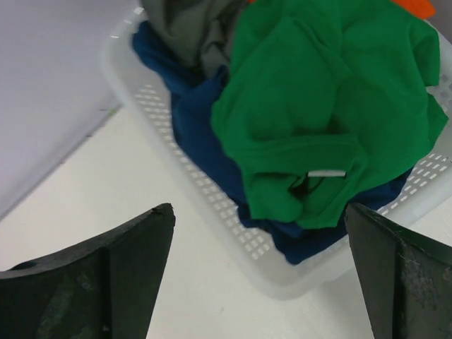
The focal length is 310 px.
(1) Drag the green cloth at <325, 106> horizontally toward the nearest side edge of the frame. Which of its sides is at the front, right or left?
[A] right [B] left
Solution: A
(2) Pulling the green cloth at <325, 106> toward the side edge of the photo it's farthest from: right or left?
[A] right [B] left
Solution: B
